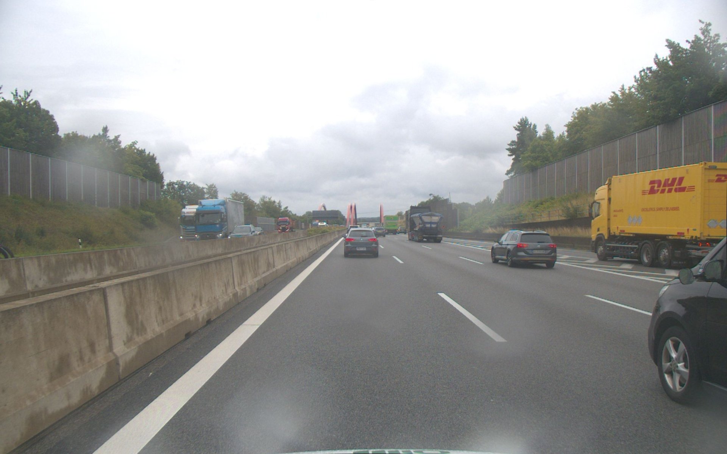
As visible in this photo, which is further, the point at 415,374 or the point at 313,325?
the point at 313,325

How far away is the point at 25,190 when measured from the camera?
206 feet

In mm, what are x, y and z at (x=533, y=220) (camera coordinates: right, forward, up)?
(17391, 64684, 270)

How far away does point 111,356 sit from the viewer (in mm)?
5725

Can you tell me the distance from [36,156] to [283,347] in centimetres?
6732

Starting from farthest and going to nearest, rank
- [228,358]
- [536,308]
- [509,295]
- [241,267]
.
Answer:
[509,295]
[241,267]
[536,308]
[228,358]

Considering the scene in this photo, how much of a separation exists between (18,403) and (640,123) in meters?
57.0

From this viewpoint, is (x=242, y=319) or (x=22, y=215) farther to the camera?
(x=22, y=215)

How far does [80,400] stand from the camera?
505cm

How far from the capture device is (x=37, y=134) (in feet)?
214

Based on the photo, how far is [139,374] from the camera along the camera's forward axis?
620 centimetres

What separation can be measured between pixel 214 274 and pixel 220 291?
37cm

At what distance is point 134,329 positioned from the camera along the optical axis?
21.3ft

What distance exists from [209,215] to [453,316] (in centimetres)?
4817

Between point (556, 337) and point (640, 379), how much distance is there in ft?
7.64

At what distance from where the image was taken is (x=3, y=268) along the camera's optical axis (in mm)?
11267

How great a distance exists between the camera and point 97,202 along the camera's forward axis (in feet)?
262

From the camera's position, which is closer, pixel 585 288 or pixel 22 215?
pixel 585 288

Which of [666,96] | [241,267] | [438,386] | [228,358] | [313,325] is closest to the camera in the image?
[438,386]

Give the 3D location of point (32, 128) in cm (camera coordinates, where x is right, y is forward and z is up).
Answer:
(-3711, 6728, 990)

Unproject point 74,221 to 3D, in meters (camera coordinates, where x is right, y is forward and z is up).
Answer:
(-31.28, 64.70, 0.16)

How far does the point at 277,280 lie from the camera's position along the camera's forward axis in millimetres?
16915

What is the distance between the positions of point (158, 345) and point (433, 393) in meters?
3.35
